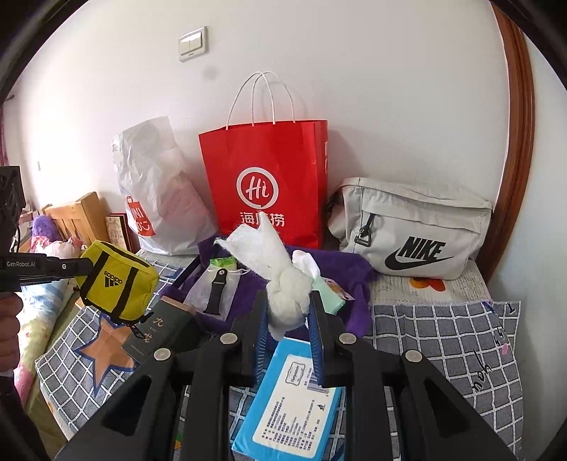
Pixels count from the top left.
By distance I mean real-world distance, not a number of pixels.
Input: How far is the point at [293, 385] away from the point at [418, 107]? Answer in a sentence.
Output: Taking depth into account, the point at [293, 385] and the point at [418, 107] are 530 millimetres apart.
Input: For the point at [418, 107] and the point at [293, 385], how much farther from the camera is the first? Answer in a sentence.
Output: The camera's distance to the point at [418, 107] is greater than its distance to the point at [293, 385] by 138 millimetres.
Input: Please compare the point at [120, 261] and the point at [341, 195] and say which is nearer to the camera. Answer in a sentence.
Output: Comparing how far the point at [120, 261] and the point at [341, 195] are from the camera, the nearer is the point at [120, 261].
Input: Quick one: the point at [104, 184] or the point at [326, 153], which is farther out from the camera? Answer in a sentence.
Output: Ranking the point at [326, 153] and the point at [104, 184] by depth, the farther comes out as the point at [104, 184].
